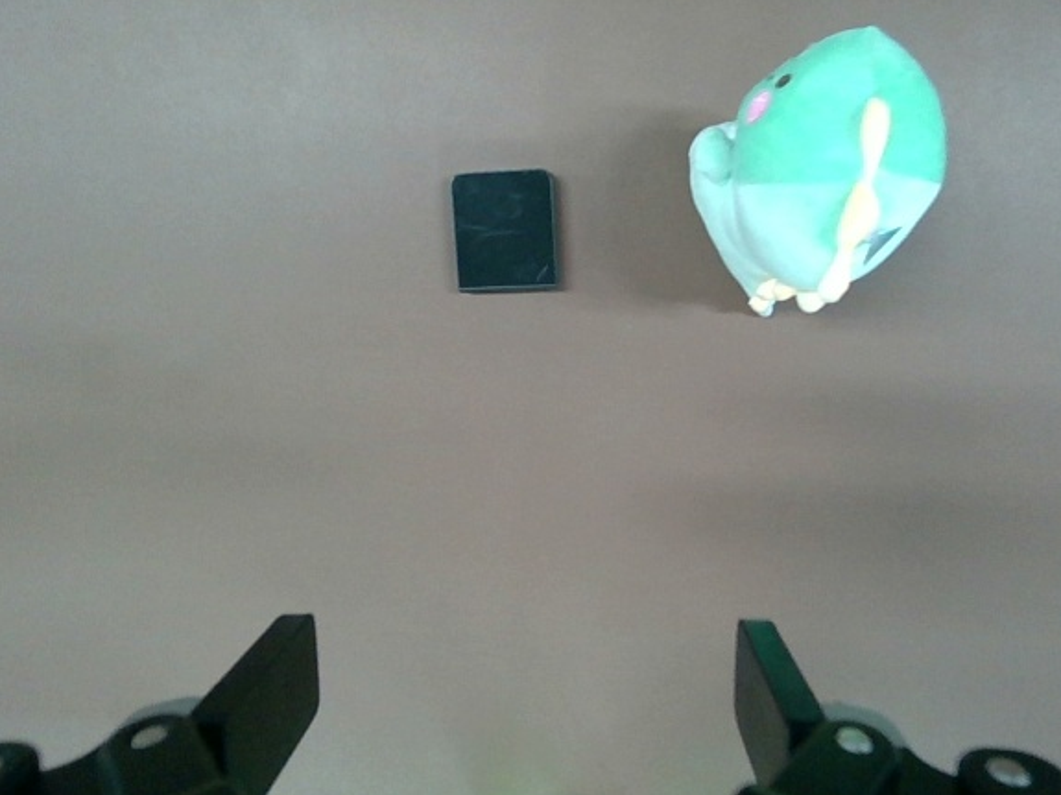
**In the real world, how wide is the plush dinosaur at (810, 189), in centimeters? Digits only.**
10.7

**Quick one: depth of the plush dinosaur at (810, 189), in centimeters? Digits only.**
33.6

